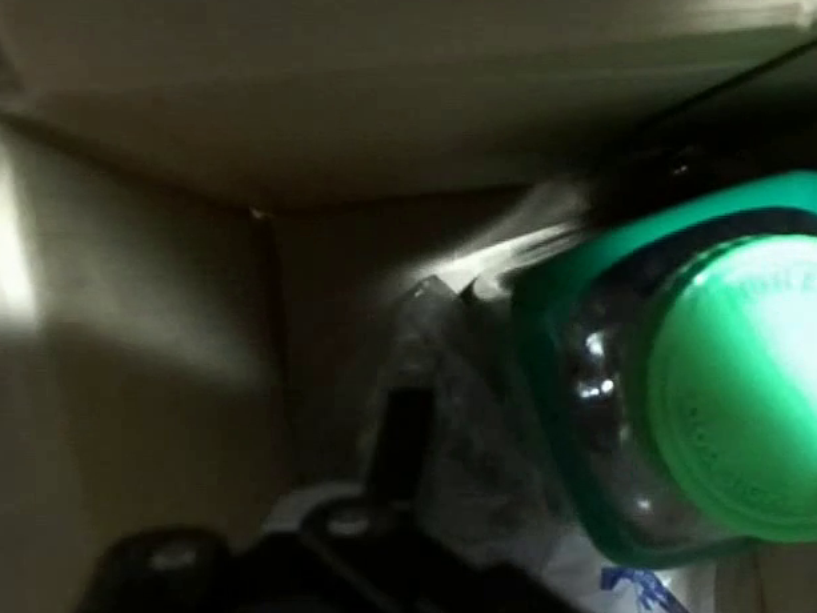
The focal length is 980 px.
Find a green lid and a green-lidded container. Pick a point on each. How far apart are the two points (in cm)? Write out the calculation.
Green lid: pixel (787, 389), depth ≈ 17.9 cm
Green-lidded container: pixel (727, 349), depth ≈ 18.0 cm
Gap in the image plane ≈ 1.3 cm
Depth gap = 18.0 - 17.9 = 0.1 cm
Straight-line distance = √(gap in the image plane² + depth gap²) = √(1.3² + 0.1²) = 1.3 cm
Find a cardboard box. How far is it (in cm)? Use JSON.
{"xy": [4, 349], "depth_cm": 13.6}
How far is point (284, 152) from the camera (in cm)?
20.3
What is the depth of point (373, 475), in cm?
12.8
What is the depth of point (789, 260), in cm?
18.2
